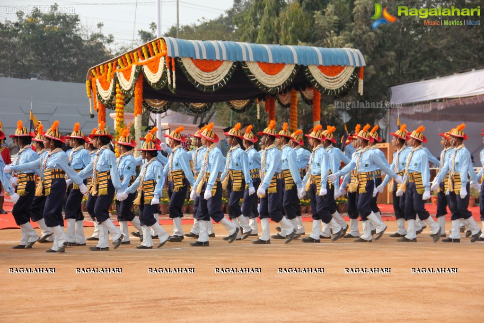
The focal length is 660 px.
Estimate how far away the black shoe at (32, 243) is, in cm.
1054.7
